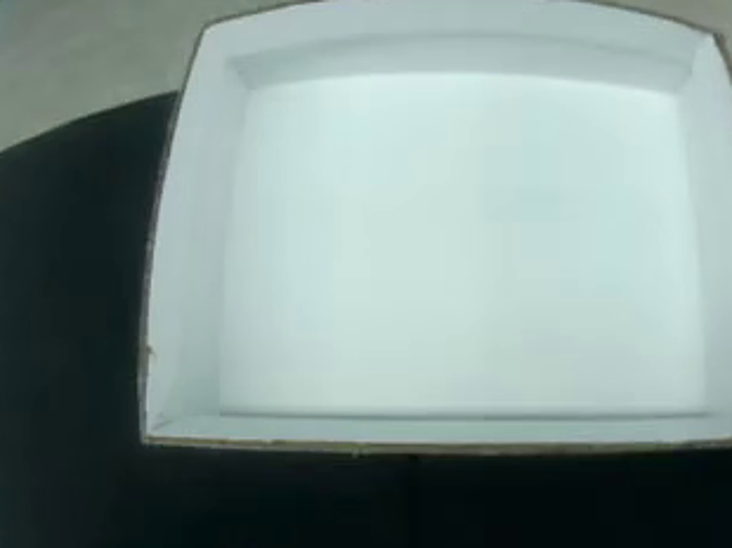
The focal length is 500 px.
Of the surface at [645, 523] and the surface at [154, 5], nearest the camera position is the surface at [645, 523].
The estimated depth of the surface at [268, 244] from the camera is 38.1 cm.
Seen from the camera, the surface at [362, 227] lies at a depth of 37.1 cm.
